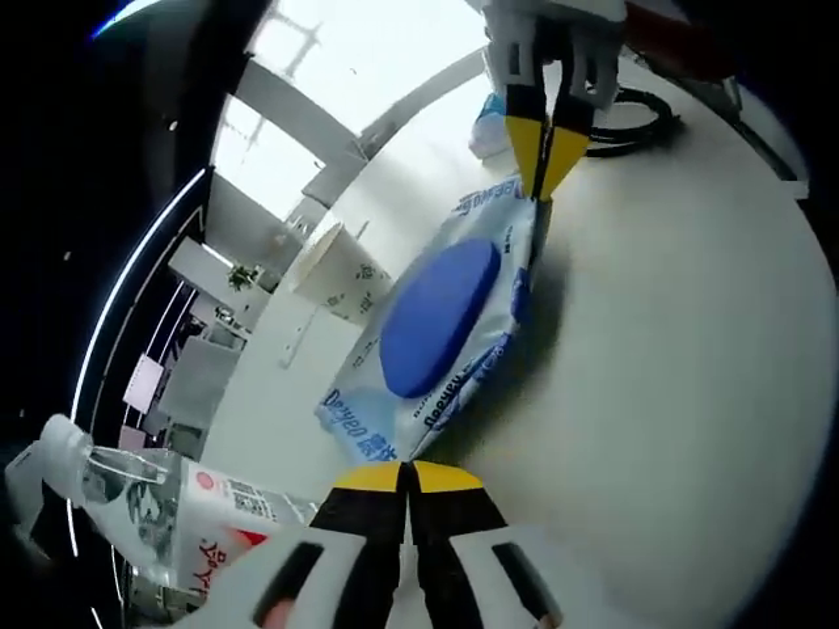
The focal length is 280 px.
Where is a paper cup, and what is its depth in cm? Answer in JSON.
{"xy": [333, 274], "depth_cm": 19.7}
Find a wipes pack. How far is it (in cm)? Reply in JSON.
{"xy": [443, 326], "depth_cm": 14.8}
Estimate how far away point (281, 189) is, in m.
3.41
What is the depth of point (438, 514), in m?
0.07
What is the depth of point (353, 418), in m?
0.17
